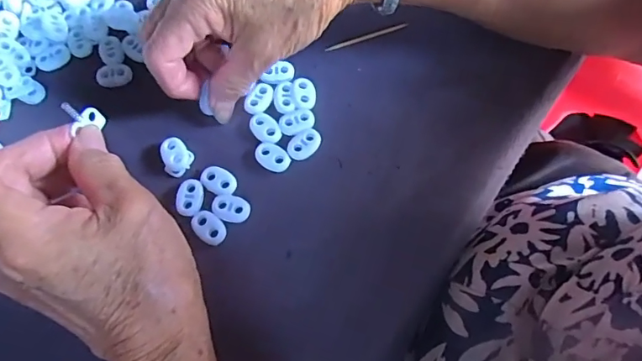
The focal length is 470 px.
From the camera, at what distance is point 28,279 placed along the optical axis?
0.583 ft

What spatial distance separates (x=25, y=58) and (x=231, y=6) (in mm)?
163

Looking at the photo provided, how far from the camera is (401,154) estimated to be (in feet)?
0.956

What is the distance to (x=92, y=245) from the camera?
0.613ft

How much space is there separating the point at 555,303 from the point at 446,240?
6.8 centimetres

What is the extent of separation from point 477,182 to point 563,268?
6.7 cm

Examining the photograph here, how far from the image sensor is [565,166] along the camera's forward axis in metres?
0.362

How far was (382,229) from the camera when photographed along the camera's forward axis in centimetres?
27.8

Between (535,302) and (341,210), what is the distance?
115mm

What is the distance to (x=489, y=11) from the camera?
0.922 ft

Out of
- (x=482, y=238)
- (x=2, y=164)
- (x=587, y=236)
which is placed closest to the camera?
(x=2, y=164)

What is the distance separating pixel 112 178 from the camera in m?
0.211

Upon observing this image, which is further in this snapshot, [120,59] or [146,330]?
[120,59]

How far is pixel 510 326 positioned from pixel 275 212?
0.460 feet

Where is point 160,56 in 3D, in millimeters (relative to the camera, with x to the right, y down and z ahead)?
(-87, -67, 255)

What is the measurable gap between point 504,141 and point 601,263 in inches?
3.67

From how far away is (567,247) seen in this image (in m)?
0.258

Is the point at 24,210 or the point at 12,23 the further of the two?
the point at 12,23

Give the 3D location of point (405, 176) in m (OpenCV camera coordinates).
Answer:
(0.051, -0.002, 0.285)

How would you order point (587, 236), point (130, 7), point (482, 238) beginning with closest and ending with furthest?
1. point (587, 236)
2. point (482, 238)
3. point (130, 7)

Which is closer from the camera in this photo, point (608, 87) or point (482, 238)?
point (482, 238)

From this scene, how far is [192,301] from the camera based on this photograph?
20.3 cm

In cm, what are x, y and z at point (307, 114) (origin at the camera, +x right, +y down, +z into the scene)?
(-0.8, -4.2, 29.7)
